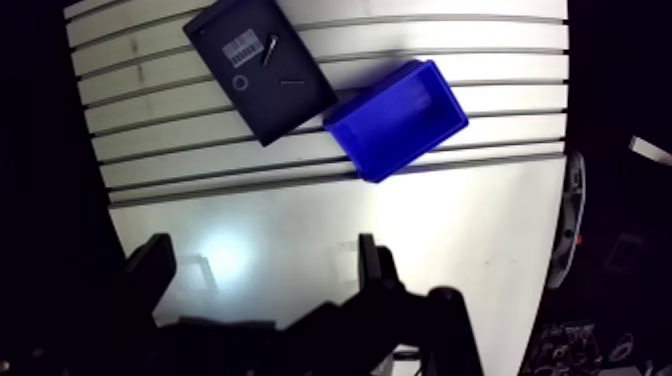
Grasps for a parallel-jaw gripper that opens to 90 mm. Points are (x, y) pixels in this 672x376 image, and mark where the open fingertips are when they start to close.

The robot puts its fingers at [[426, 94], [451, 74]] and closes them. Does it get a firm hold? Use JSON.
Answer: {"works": true}

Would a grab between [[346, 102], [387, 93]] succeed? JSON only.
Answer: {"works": false, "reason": "finger_hits_object"}

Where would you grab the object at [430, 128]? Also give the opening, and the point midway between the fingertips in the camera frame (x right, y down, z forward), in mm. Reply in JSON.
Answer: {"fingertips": [[394, 135], [435, 156]], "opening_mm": 68, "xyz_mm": [115, -72, 521]}

